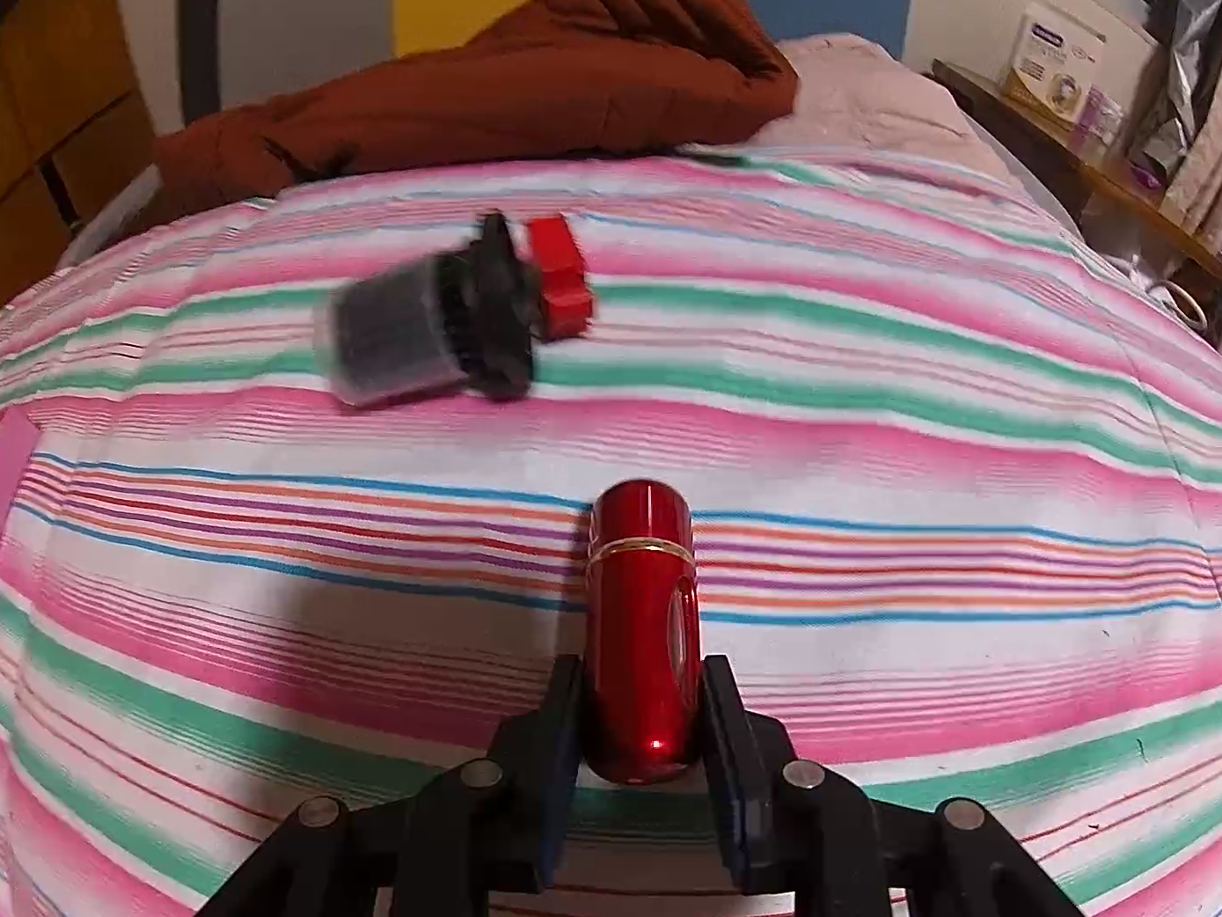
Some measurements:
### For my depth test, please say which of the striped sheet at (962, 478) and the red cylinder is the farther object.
the striped sheet

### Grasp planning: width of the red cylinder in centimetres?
roughly 2.3 centimeters

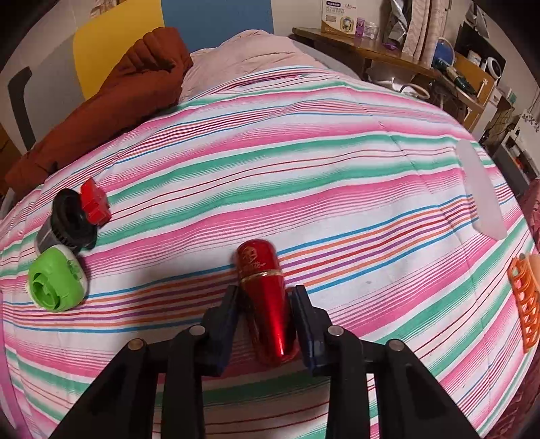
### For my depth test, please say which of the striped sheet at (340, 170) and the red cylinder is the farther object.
the striped sheet

